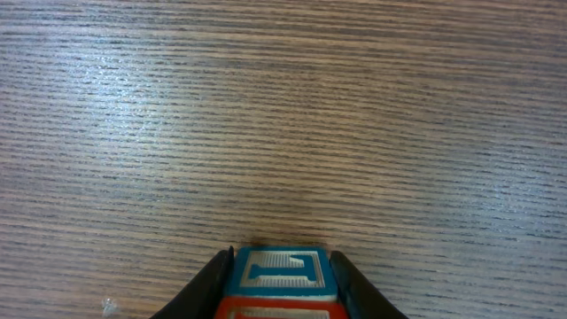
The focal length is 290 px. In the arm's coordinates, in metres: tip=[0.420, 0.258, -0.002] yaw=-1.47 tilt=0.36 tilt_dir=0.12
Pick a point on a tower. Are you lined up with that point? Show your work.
Tower: at (279, 268)
Going straight down, the gripper lands at: (280, 264)
Error right in the image ~ 0.000 m
Error up in the image ~ 0.003 m
Image right, in the arm's axes = (cos(yaw), sin(yaw)) = (cos(-1.47), sin(-1.47)) = (0.101, -0.995)
Image up, in the arm's axes = (-sin(yaw), cos(yaw)) = (0.995, 0.101)
Move = error right * image right + error up * image up = 0.000 * (0.101, -0.995) + 0.003 * (0.995, 0.101) = (0.003, 0.000) m
Goal = tip + move = (0.420, 0.258) + (0.003, 0.000) = (0.423, 0.258) m
Length of the move = sqrt(0.003**2 + 0.000**2) = 0.003 m
Lined up (within 0.02 m)? 0.003 < 0.02, so yes
